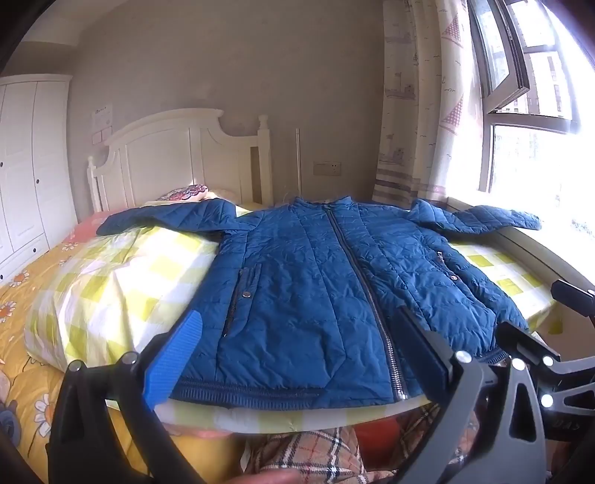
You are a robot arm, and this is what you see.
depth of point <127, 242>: 42.5 cm.
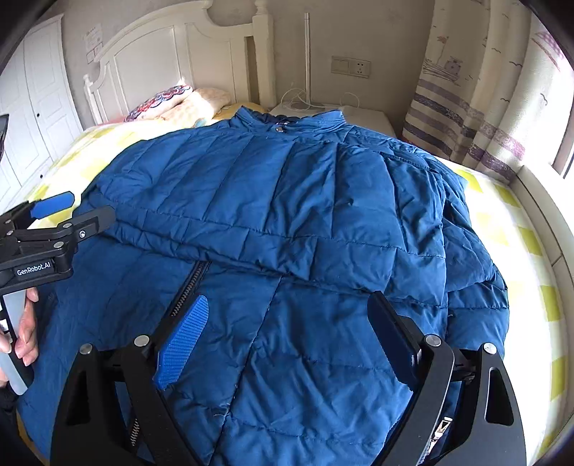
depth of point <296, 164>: 18.8 cm.
